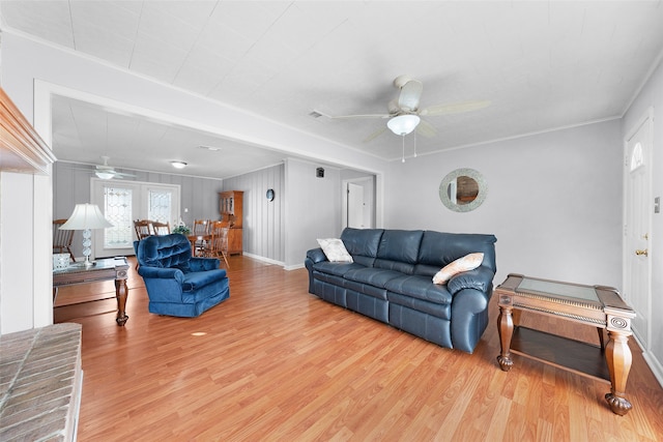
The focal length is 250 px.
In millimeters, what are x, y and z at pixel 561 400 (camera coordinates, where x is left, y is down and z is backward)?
(-1521, 1183, -1618)

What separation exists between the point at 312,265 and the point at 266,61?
2.46 m

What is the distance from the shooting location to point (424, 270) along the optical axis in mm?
3000

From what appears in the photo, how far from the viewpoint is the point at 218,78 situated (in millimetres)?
2420

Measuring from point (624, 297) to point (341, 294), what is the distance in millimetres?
3562

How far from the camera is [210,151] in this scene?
497 centimetres

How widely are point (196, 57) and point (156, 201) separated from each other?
21.8 ft

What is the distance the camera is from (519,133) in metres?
3.90

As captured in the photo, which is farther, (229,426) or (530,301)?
(530,301)

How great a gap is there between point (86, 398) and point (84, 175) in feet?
23.1

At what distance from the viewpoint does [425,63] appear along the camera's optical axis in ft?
7.08

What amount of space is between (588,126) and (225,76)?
4765 mm

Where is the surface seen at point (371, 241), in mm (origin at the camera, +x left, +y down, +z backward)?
(-590, 307, -3627)

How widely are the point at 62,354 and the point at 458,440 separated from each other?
2.17 m

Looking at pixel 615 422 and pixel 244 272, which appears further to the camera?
pixel 244 272

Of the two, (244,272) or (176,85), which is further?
(244,272)

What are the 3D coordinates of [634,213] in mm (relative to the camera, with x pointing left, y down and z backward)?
(-3402, -81, -2752)

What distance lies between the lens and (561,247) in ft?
12.0

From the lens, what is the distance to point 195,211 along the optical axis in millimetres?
7902

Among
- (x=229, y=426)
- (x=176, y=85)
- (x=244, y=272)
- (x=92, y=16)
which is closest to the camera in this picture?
(x=229, y=426)

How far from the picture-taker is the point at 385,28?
177 cm

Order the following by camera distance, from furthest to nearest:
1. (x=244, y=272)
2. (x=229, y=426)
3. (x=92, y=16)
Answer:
1. (x=244, y=272)
2. (x=92, y=16)
3. (x=229, y=426)

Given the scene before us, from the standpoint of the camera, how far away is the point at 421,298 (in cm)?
235
